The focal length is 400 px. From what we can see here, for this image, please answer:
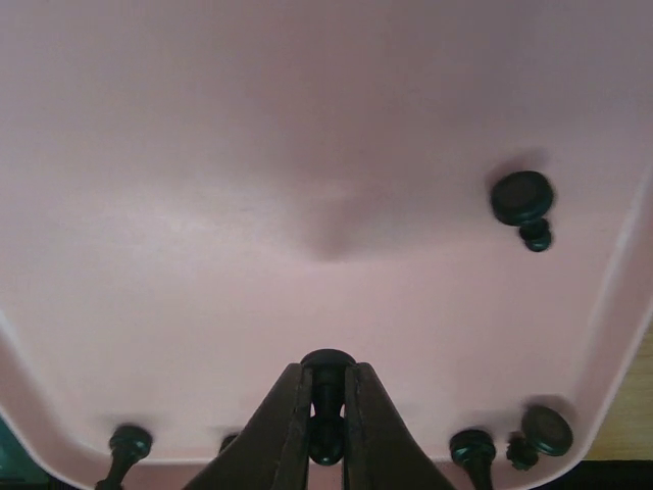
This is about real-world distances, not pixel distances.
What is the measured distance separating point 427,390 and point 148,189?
0.122m

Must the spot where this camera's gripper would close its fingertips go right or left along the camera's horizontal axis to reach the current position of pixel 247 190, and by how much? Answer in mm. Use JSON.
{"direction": "left", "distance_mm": 23}

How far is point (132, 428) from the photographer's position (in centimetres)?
16.8

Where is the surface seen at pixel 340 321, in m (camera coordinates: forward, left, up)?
(0.136, -0.004, -0.026)

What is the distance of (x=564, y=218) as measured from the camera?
115 mm

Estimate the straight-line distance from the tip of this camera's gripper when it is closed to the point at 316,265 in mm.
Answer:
40

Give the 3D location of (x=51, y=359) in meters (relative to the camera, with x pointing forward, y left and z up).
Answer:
(0.148, 0.103, -0.043)

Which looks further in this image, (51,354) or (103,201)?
(51,354)

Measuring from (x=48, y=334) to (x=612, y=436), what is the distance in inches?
9.07

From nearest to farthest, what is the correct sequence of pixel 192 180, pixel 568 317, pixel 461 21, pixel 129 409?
pixel 461 21 → pixel 192 180 → pixel 568 317 → pixel 129 409

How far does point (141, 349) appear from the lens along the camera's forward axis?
0.145 m

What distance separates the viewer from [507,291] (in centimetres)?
12.9

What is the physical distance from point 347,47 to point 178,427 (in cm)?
16.0

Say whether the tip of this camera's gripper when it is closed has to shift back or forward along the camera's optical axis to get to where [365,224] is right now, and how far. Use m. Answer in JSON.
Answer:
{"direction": "forward", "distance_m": 0.022}

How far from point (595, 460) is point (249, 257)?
183 mm

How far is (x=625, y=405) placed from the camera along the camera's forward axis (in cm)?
16.0

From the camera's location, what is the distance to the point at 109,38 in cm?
9.3

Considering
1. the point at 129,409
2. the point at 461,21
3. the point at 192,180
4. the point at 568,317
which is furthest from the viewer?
the point at 129,409

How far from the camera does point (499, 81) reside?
96 millimetres

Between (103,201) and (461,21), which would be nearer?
(461,21)

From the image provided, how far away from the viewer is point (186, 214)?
0.117m

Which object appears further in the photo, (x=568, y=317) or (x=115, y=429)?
(x=115, y=429)

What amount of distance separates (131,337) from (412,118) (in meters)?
0.120

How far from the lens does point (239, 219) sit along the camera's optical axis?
0.117m

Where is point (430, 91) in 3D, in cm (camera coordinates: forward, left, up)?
(9.8, -2.5, 3.8)

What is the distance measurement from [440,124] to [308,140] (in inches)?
1.34

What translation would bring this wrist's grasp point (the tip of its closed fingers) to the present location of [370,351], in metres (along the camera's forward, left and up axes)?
(0.048, -0.015, -0.005)
